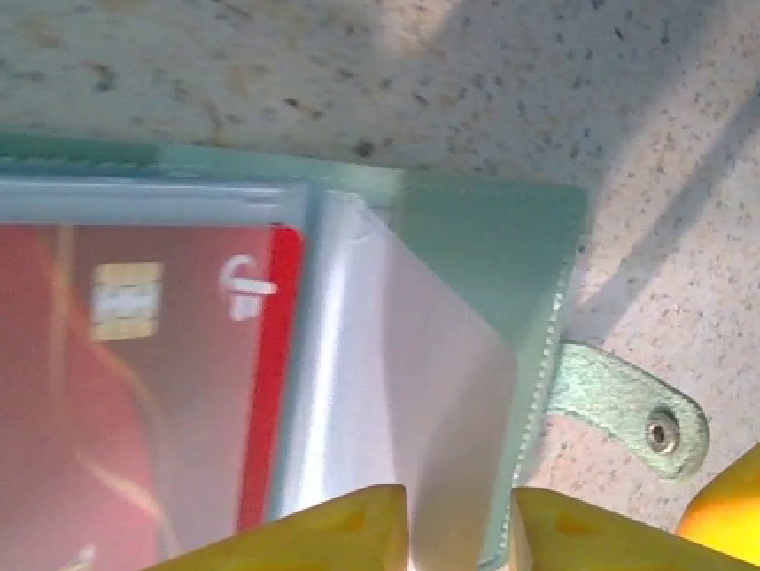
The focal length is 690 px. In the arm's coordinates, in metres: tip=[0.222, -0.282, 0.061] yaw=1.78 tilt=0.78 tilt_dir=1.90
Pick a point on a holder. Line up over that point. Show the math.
Holder: at (493, 226)
Where the gripper would land: (298, 405)
Error right in the image: about 0.054 m
Error up in the image: about 0.018 m
Image right, in the arm's axes = (cos(yaw), sin(yaw)) = (cos(1.78), sin(1.78)) = (-0.208, 0.978)
Image up, in the arm's axes = (-sin(yaw), cos(yaw)) = (-0.978, -0.208)
Move = error right * image right + error up * image up = 0.054 * (-0.208, 0.978) + 0.018 * (-0.978, -0.208) = (-0.029, 0.049) m
Target = tip + move = (0.222, -0.282) + (-0.029, 0.049) = (0.193, -0.233) m
Length of the move = sqrt((-0.029)^2 + 0.049^2) = 0.057 m
Lined up to begin with (within 0.02 m)? 0.057 >= 0.02, so no
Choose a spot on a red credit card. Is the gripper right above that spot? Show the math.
Red credit card: at (61, 380)
Where the gripper would land: (298, 405)
Error right in the image: about -0.035 m
Error up in the image: about 0.020 m
Image right, in the arm's axes = (cos(yaw), sin(yaw)) = (cos(1.78), sin(1.78)) = (-0.208, 0.978)
Image up, in the arm's axes = (-sin(yaw), cos(yaw)) = (-0.978, -0.208)
Move = error right * image right + error up * image up = -0.035 * (-0.208, 0.978) + 0.020 * (-0.978, -0.208) = (-0.012, -0.038) m
Target = tip + move = (0.222, -0.282) + (-0.012, -0.038) = (0.210, -0.320) m
Length of the move = sqrt((-0.012)^2 + (-0.038)^2) = 0.040 m
Lined up (within 0.02 m)? 0.040 >= 0.02, so no
